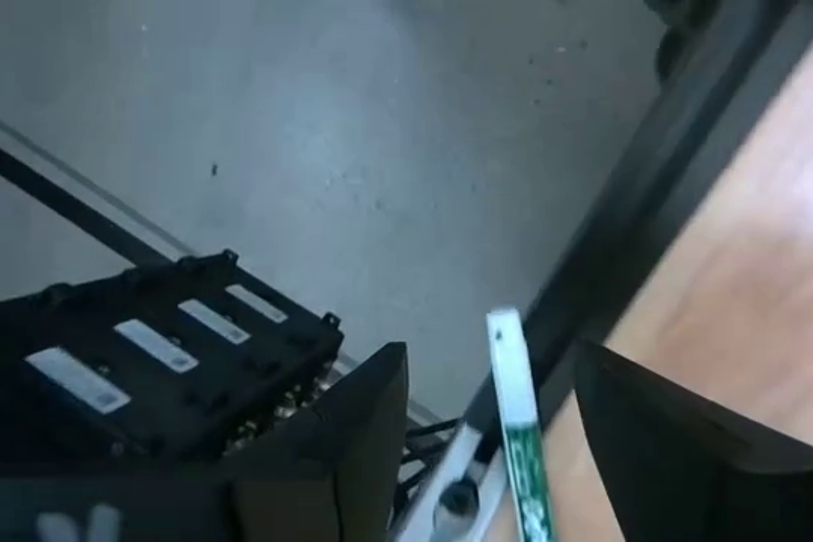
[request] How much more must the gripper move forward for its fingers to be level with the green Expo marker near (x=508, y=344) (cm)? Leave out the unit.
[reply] 1.8
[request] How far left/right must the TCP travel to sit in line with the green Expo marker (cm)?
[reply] right by 0.6
